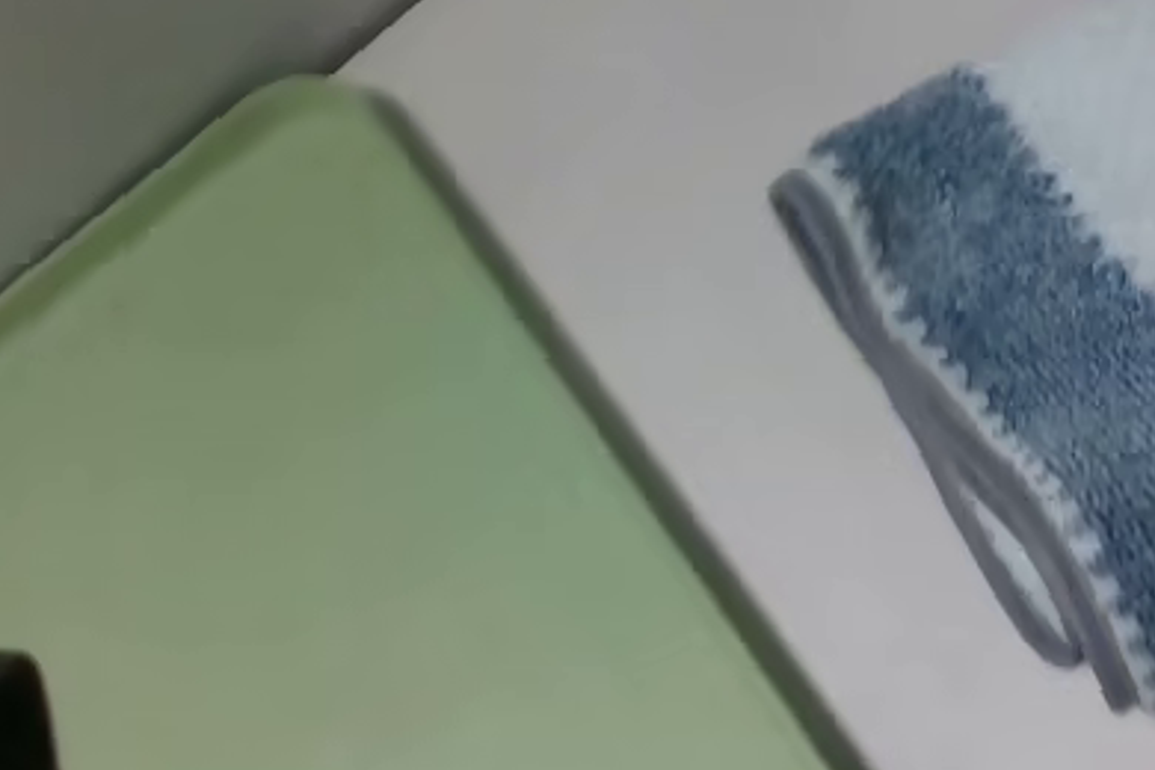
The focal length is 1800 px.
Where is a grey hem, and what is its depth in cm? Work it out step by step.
Pixel: (961, 457)
Edge pixels: (775, 185), (1124, 710)
Apparent span = √((1124 − 775)² + (710 − 185)²) = 630 px
Physical span ≈ 14.6 cm
Depth = focal length × physical span ÷ apparent span = 1800 × 14.6 ÷ 630 = 41.7 cm
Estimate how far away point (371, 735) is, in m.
0.457
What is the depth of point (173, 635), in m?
0.496
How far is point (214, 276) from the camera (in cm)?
54.9
